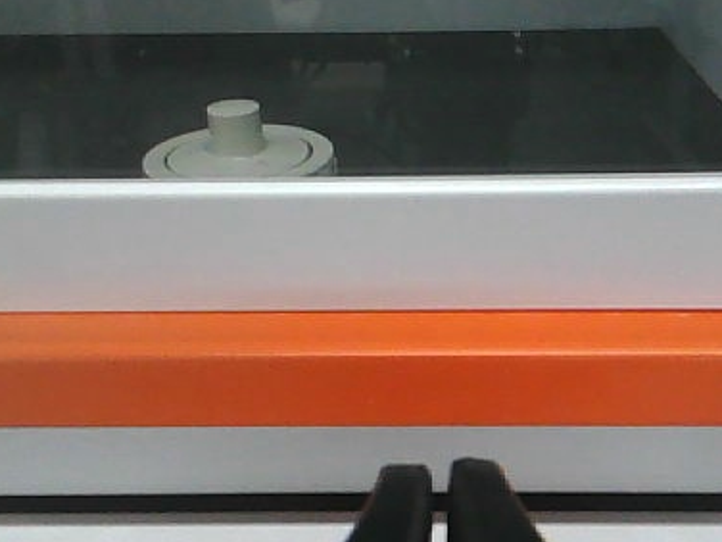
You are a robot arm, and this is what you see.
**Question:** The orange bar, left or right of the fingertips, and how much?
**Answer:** 2 cm to the left

